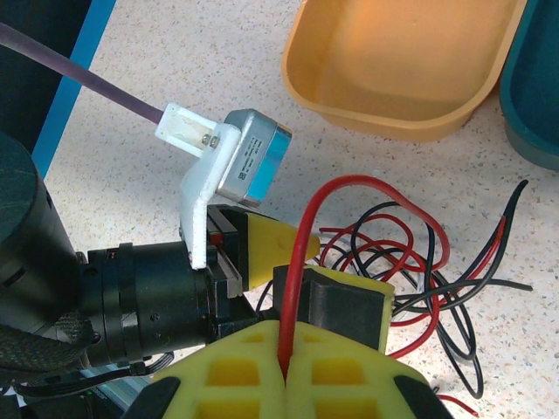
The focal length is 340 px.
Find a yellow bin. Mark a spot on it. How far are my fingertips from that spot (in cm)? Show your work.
Where the fingertips would meet: pixel (285, 339), depth ~ 9.3 cm
Yellow bin: pixel (396, 69), depth ~ 31.1 cm
Ahead = object depth - fingertip depth = 31.1 - 9.3 = 21.8 cm
Right of the fingertips ~ 10.5 cm
Down from the fingertips ~ -16.6 cm
Total distance = sqrt(ahead**2 + right**2 + down**2) = sqrt(21.8**2 + 10.5**2 + (-16.6)**2) = 29.3 cm
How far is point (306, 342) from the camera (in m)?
0.077
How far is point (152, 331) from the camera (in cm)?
15.6
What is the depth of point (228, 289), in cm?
15.0
